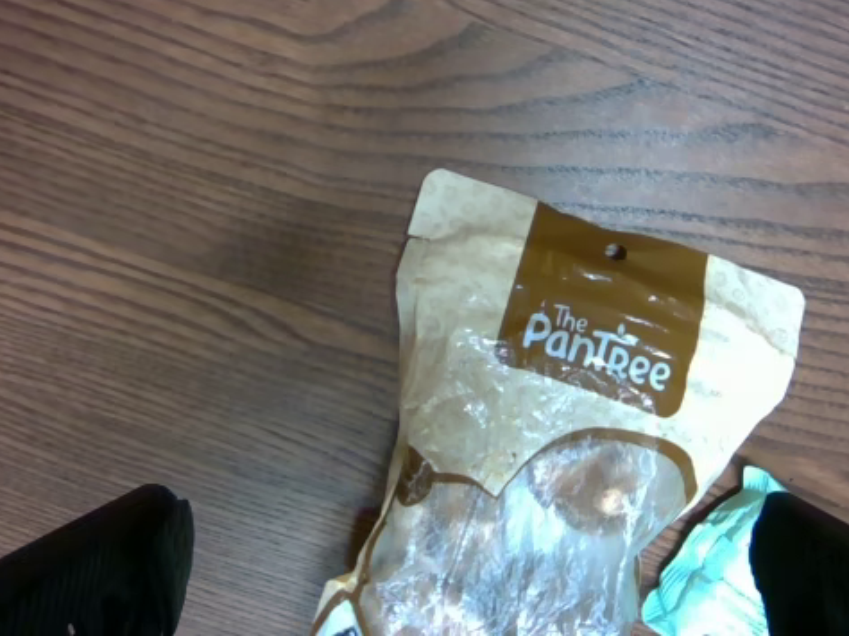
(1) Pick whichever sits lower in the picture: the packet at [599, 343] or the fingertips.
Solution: the fingertips
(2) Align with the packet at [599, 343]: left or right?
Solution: right
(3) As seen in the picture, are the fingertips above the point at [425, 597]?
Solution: yes
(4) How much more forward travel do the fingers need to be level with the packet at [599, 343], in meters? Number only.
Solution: 0.110
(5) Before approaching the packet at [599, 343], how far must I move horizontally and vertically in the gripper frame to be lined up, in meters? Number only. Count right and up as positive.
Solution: 0.049, -0.027
